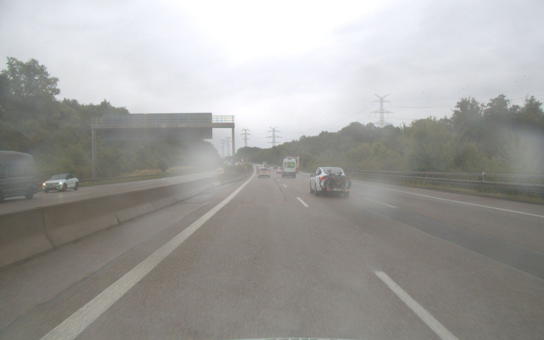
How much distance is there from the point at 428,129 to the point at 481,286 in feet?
163

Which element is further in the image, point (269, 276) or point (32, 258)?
point (32, 258)

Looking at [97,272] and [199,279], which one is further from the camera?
[97,272]

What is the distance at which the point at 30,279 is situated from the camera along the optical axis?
6.45m

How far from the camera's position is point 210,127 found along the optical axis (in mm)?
64191

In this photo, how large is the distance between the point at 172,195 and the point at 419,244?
1344cm

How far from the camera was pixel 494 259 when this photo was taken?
25.9 ft

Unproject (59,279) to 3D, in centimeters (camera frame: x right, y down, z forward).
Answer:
(-300, 147, 656)

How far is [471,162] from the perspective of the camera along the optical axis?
5347cm

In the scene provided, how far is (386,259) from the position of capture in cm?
784

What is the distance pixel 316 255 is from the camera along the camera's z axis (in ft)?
26.5

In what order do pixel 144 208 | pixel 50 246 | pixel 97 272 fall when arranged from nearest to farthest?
pixel 97 272, pixel 50 246, pixel 144 208

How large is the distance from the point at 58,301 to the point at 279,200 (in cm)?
1765

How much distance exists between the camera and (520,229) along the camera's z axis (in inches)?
467

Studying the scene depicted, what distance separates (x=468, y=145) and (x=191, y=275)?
52.9 meters

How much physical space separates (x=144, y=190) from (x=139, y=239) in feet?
21.3

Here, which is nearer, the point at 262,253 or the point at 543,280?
the point at 543,280

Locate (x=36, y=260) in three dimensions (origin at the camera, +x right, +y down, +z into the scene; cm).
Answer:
(-397, 146, 786)

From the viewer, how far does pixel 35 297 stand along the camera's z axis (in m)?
5.55

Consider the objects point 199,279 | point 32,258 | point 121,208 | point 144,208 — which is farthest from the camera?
point 144,208

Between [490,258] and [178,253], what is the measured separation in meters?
5.48

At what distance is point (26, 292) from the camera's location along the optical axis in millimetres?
5856

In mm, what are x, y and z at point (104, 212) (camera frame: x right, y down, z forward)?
(-4352, 1048, 12052)
